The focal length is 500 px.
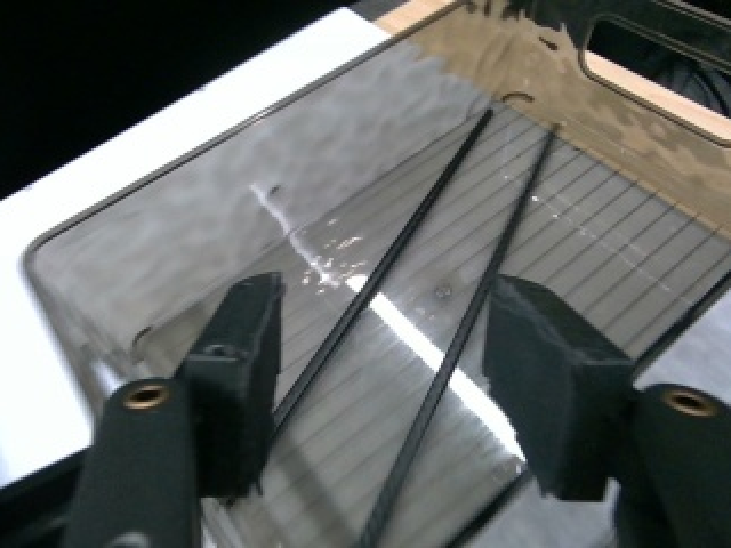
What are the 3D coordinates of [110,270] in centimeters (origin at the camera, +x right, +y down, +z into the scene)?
(-10.2, -0.1, 19.3)

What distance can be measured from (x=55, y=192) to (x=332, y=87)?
193 millimetres

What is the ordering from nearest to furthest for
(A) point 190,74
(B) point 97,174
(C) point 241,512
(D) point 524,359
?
(D) point 524,359
(C) point 241,512
(B) point 97,174
(A) point 190,74

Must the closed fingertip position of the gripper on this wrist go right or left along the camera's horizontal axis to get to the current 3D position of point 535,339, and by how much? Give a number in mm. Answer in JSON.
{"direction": "right", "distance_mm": 26}

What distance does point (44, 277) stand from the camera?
6.49 inches

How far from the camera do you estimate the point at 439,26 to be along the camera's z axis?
0.228m

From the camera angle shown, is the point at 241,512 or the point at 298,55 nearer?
the point at 241,512

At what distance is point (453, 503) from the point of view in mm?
181

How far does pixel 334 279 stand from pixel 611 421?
0.565 ft

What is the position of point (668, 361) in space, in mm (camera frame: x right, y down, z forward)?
(118, 35, 202)

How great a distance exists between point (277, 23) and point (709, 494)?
0.436 metres

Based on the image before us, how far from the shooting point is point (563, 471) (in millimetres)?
75

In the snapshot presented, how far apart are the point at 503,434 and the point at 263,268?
132 millimetres

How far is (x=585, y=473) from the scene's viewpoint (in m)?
0.075

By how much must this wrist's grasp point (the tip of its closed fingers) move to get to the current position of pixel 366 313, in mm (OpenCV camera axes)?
(-2, 12, 113)

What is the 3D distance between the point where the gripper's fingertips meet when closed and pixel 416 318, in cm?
11.2

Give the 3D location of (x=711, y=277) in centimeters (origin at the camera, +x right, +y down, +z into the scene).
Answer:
(14.7, 0.1, 22.0)

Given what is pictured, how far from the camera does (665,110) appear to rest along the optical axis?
0.237 m

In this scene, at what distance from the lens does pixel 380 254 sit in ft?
0.793

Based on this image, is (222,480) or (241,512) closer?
(222,480)

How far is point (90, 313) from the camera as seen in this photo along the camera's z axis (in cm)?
19.5

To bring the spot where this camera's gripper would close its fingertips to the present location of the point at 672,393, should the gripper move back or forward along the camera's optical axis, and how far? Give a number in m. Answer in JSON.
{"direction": "back", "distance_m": 0.043}

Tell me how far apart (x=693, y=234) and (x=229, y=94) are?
273 millimetres

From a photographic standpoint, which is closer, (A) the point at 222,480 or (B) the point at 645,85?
(A) the point at 222,480

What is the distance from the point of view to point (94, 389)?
142 mm

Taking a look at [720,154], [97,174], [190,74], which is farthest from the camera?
[190,74]

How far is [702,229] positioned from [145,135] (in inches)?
12.20
